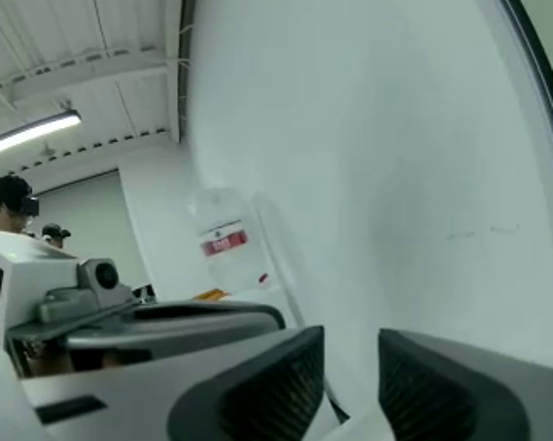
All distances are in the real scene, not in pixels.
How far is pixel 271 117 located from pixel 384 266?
58.2cm

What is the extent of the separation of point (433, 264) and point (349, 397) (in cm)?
90.7

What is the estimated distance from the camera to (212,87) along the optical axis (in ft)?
4.897

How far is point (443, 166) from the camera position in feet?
0.951

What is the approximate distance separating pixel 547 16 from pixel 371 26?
279 millimetres

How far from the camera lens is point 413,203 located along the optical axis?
0.365 m

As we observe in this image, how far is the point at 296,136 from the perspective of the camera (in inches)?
26.54

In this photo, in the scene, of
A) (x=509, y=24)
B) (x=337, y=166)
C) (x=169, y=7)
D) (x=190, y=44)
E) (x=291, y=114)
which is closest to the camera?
(x=509, y=24)

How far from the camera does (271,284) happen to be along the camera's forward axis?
115.1 cm

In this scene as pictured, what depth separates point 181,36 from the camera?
6.181 ft

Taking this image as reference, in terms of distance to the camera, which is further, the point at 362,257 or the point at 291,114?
the point at 291,114

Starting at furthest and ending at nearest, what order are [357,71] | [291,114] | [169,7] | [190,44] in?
[190,44]
[169,7]
[291,114]
[357,71]

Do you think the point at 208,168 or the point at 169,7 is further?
the point at 208,168

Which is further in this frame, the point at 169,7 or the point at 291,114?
the point at 169,7

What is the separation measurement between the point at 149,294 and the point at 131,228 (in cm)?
99.8

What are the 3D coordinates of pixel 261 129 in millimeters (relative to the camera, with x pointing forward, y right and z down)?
(906, -63, -322)

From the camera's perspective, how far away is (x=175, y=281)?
388.5 centimetres

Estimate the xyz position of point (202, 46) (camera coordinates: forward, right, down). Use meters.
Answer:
(1.556, -0.555, -1.123)

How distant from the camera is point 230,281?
112.8 cm

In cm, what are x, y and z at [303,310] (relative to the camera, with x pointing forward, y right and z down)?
(107.0, 10.2, 38.1)

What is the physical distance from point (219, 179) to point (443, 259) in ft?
5.885

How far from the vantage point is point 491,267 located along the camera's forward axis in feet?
0.848

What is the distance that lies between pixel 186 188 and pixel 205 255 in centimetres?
313.4
